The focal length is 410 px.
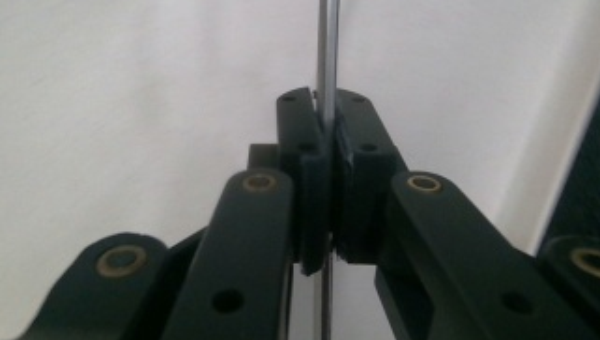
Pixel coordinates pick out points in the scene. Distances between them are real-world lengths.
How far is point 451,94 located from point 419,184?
0.254ft

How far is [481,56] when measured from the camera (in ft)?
0.491

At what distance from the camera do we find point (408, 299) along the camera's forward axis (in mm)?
79

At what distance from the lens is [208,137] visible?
131 millimetres

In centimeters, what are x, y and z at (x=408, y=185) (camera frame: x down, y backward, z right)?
(0.3, -8.0, 2.1)

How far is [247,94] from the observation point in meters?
0.133

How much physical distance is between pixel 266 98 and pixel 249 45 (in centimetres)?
1.8

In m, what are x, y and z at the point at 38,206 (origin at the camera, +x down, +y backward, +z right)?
(0.011, -0.122, -0.080)

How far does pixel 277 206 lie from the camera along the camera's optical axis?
7.3cm

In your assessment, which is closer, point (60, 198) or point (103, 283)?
point (103, 283)

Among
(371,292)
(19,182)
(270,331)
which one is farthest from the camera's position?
(371,292)

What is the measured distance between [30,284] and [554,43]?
7.90 inches

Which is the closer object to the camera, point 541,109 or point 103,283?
point 103,283

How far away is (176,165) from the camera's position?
0.424ft

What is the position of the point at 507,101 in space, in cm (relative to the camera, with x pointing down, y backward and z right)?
(-2.5, -15.1, 7.7)

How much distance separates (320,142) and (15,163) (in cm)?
9.6

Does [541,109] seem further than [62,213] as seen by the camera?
Yes

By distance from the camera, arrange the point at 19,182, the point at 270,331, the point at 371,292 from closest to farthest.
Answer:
the point at 270,331
the point at 19,182
the point at 371,292

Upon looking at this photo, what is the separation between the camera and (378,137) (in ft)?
0.300

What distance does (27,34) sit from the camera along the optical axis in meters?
0.121

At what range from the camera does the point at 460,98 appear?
148mm

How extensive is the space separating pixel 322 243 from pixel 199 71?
0.238ft
